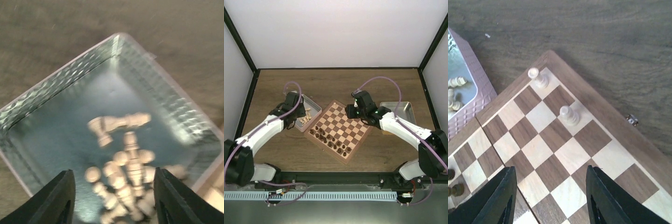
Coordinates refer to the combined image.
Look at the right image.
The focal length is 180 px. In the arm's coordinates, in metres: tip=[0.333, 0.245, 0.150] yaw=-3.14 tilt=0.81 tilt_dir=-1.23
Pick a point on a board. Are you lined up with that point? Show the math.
Board: at (553, 154)
Spot straight below the gripper: (584, 174)
Error right in the image: about -0.034 m
Error up in the image: about 0.022 m
Image right, in the arm's axes = (cos(yaw), sin(yaw)) = (cos(-3.14), sin(-3.14)) = (-1.000, -0.002)
Image up, in the arm's axes = (-sin(yaw), cos(yaw)) = (0.002, -1.000)
Move = error right * image right + error up * image up = -0.034 * (-1.000, -0.002) + 0.022 * (0.002, -1.000) = (0.034, -0.022) m
Target = tip + move = (0.333, 0.245) + (0.034, -0.022) = (0.367, 0.223) m
Distance to move = sqrt(0.034^2 + (-0.022)^2) = 0.040 m
Lined up (within 0.02 m)? 0.040 >= 0.02, so no
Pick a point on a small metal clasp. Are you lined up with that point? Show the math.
Small metal clasp: at (632, 120)
Spot straight below the gripper: (584, 174)
Error right in the image: about 0.055 m
Error up in the image: about 0.058 m
Image right, in the arm's axes = (cos(yaw), sin(yaw)) = (cos(-3.14), sin(-3.14)) = (-1.000, -0.002)
Image up, in the arm's axes = (-sin(yaw), cos(yaw)) = (0.002, -1.000)
Move = error right * image right + error up * image up = 0.055 * (-1.000, -0.002) + 0.058 * (0.002, -1.000) = (-0.055, -0.058) m
Target = tip + move = (0.333, 0.245) + (-0.055, -0.058) = (0.278, 0.187) m
Distance to move = sqrt((-0.055)^2 + (-0.058)^2) = 0.080 m
Lined up (within 0.02 m)? 0.080 >= 0.02, so no
